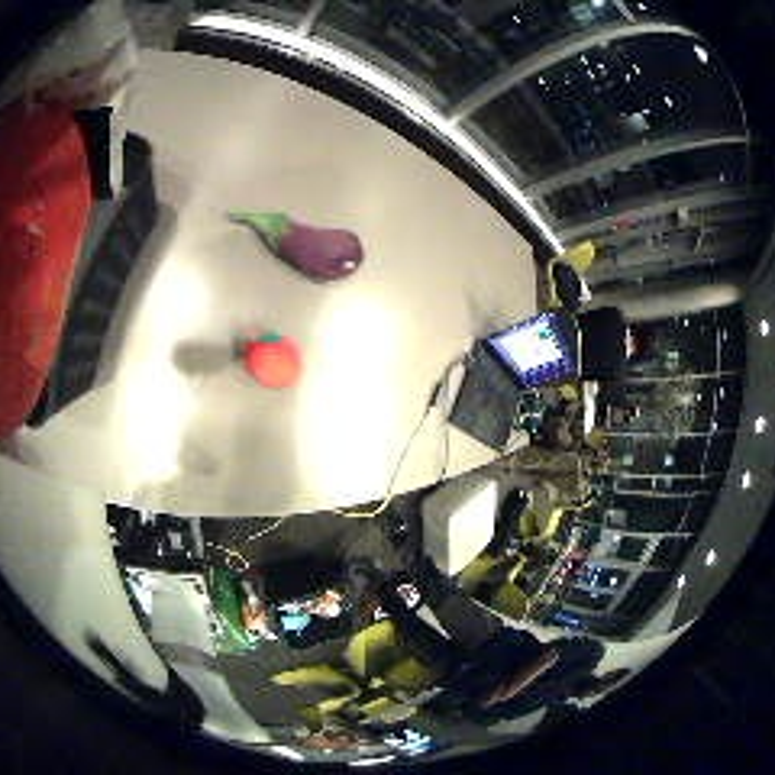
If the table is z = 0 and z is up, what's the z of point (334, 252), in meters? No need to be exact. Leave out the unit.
0.07
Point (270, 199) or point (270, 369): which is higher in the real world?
point (270, 369)
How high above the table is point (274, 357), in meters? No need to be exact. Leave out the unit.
0.06
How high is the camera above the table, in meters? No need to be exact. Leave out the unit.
0.40
